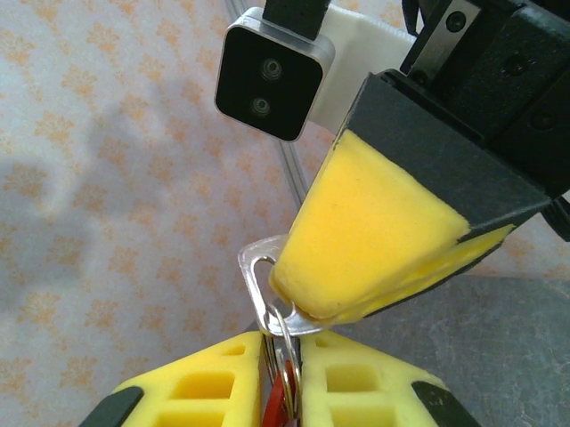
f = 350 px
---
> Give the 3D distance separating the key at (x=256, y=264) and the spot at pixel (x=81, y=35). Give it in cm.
69.0 cm
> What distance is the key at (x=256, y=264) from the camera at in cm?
8.4 cm
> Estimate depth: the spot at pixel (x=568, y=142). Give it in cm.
9.3 cm
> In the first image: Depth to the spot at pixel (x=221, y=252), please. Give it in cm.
78.7 cm
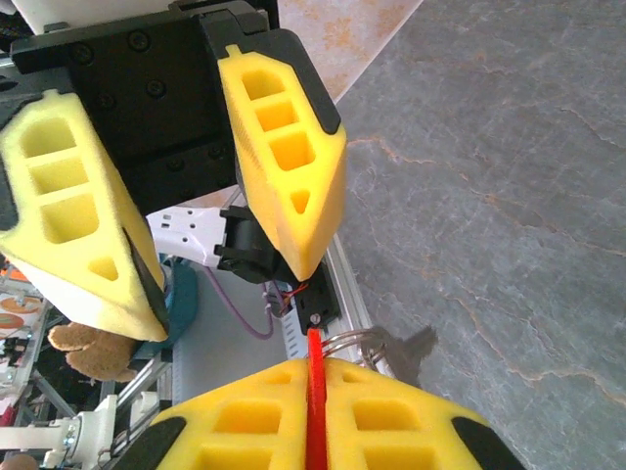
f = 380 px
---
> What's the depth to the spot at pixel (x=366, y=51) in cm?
66.7 cm
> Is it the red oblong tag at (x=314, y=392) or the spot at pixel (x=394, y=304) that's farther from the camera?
The spot at pixel (x=394, y=304)
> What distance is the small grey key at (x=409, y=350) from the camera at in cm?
39.2 cm
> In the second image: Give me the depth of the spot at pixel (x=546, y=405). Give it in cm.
28.8 cm
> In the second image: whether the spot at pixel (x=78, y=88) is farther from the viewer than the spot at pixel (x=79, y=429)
No
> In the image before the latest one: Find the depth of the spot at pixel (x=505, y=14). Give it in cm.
9.8 cm
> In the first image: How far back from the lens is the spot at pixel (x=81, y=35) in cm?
59.5 cm
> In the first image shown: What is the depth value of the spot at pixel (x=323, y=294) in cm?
7.4 cm
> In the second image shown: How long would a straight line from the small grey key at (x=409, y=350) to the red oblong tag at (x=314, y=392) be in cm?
34.5 cm
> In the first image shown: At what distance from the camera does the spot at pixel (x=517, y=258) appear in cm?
70.3 cm
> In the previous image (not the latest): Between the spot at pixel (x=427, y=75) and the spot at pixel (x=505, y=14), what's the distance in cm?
2.5 cm
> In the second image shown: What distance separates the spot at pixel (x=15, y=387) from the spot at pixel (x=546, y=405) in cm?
320.9 cm
